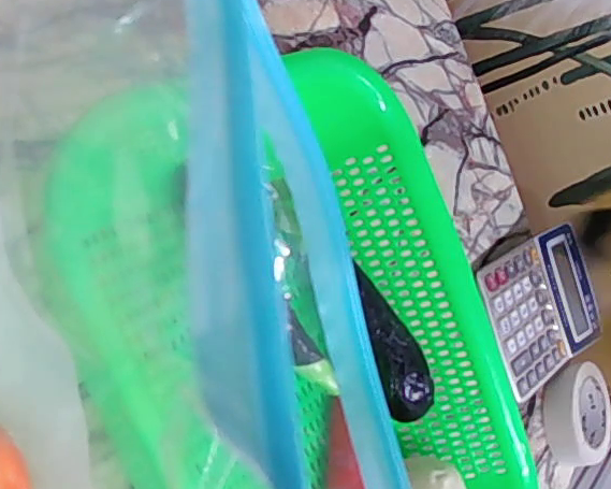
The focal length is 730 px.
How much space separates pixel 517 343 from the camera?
664 millimetres

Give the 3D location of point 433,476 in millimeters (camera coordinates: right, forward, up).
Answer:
(84, 458, -155)

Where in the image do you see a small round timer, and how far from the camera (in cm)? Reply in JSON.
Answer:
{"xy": [579, 413], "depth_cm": 69.5}

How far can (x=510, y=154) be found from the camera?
2.729 feet

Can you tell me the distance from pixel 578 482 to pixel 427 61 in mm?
494

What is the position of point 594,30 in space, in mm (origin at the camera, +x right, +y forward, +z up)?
(321, 726, 235)

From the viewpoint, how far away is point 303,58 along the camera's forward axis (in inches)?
15.41

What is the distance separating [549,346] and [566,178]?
8.34 inches

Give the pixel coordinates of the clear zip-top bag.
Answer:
[16, 112]

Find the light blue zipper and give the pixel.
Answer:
(239, 200)

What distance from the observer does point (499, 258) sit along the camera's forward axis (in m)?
0.703

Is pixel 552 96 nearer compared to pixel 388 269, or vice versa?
pixel 388 269

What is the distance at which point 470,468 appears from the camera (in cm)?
48.9

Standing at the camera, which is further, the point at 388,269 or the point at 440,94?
the point at 440,94

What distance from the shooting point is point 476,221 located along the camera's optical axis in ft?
2.256

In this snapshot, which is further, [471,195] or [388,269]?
[471,195]

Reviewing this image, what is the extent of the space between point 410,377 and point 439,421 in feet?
0.197

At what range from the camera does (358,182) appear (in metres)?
0.473

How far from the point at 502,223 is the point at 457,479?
33.7 cm

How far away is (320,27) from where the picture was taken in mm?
577

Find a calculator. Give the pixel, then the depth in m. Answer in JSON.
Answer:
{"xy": [548, 308], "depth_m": 0.709}
